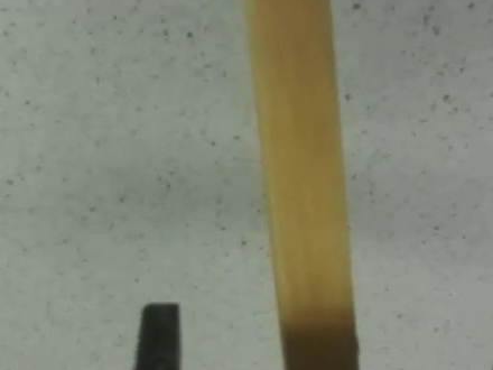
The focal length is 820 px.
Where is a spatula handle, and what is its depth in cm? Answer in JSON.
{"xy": [300, 116], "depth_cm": 14.0}
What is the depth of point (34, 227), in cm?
32.2
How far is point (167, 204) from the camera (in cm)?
31.7
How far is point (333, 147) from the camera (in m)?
0.142
